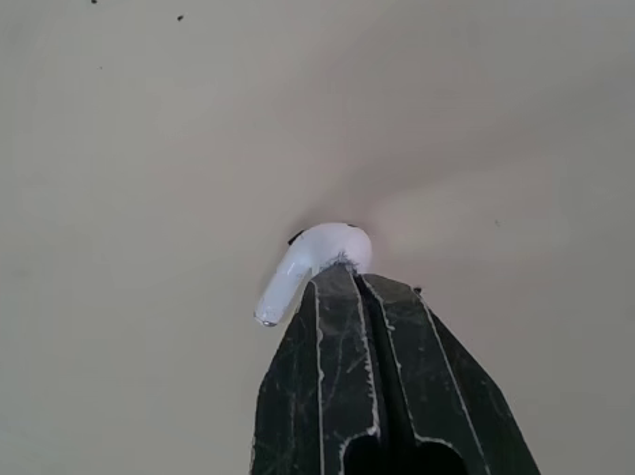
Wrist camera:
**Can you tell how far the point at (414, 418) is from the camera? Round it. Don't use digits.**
Six centimetres

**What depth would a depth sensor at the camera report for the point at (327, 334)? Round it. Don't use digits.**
Seven centimetres

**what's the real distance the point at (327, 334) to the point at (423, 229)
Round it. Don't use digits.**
Five centimetres

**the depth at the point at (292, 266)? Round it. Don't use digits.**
Eleven centimetres

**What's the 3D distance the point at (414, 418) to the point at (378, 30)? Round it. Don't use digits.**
Eight centimetres

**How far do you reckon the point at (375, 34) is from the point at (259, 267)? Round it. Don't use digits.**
Five centimetres

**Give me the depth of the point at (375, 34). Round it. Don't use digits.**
Eleven centimetres

